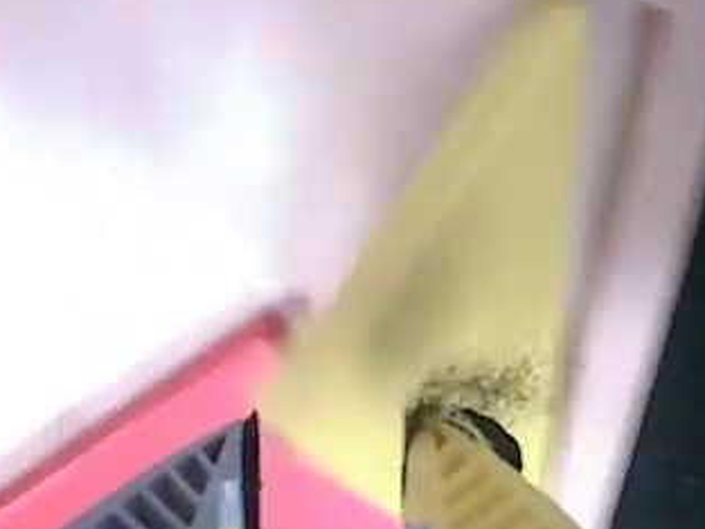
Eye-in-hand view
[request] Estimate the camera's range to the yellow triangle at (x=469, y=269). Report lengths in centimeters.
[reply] approx. 14.8 cm
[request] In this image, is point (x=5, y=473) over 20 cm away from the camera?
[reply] no
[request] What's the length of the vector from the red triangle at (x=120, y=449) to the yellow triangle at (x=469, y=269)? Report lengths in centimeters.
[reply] approx. 6.1 cm
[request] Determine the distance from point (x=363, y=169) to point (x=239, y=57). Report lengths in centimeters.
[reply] approx. 2.3 cm
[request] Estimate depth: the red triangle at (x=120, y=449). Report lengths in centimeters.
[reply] approx. 15.7 cm
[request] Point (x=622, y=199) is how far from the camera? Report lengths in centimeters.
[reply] approx. 14.5 cm
